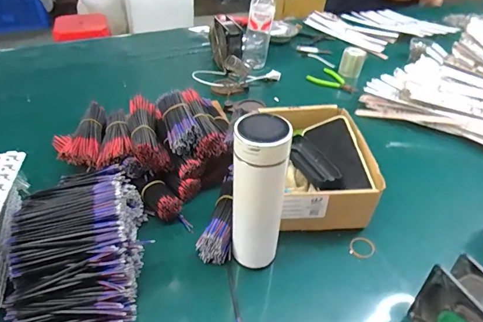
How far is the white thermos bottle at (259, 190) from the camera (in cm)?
46.6
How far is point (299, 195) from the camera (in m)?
0.568
